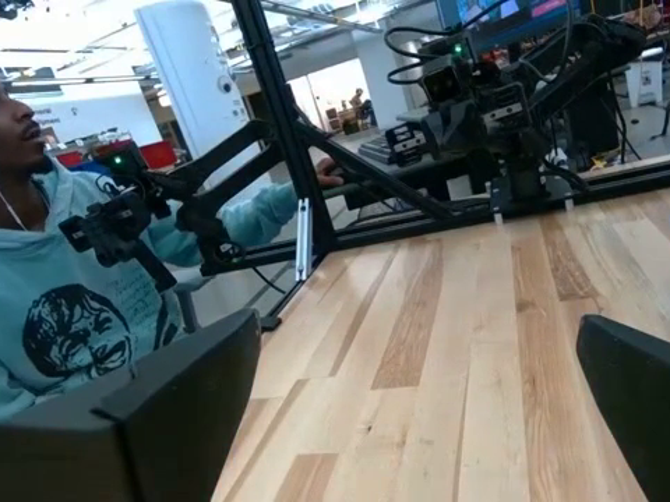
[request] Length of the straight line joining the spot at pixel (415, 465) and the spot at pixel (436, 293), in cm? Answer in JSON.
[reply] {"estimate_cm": 26.3}
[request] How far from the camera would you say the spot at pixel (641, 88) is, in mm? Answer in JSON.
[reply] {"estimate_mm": 3249}
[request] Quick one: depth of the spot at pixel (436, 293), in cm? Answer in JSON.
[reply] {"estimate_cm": 54.9}
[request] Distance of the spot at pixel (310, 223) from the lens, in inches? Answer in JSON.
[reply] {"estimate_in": 31.2}
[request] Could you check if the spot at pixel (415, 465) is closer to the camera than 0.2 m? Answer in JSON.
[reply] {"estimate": false}
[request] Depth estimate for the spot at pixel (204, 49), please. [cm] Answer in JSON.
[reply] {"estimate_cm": 308.7}
